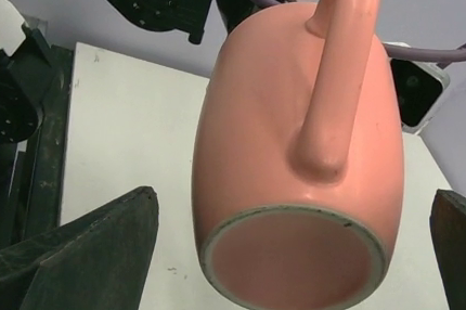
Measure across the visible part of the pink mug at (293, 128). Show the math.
Actual size ≈ 6.6 cm
Edges: (198, 128), (400, 128)
Size in pixels = 400 - 198 = 202 px
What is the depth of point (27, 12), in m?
0.635
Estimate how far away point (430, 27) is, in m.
0.847
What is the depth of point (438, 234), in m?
0.141
